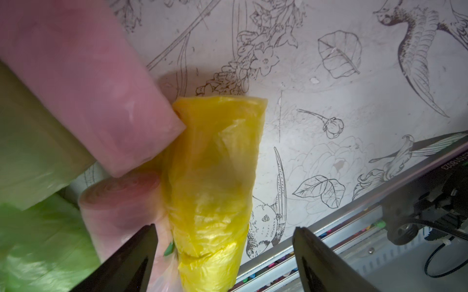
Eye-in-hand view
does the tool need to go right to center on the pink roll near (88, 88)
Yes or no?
no
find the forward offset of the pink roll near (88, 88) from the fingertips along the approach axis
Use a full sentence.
The forward offset of the pink roll near (88, 88) from the gripper's fingertips along the approach axis is 15 mm.
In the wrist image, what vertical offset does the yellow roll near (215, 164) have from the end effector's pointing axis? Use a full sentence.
In the tool frame, the up-or-down offset from the tool line to the yellow roll near (215, 164) is 34 mm up.
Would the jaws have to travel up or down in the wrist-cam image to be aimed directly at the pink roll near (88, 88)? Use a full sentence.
To point right at the pink roll near (88, 88), the image-frame shift for the gripper is up.
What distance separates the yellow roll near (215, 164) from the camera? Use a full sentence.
The distance from the camera to the yellow roll near (215, 164) is 96 mm.
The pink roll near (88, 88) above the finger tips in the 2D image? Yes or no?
Yes.
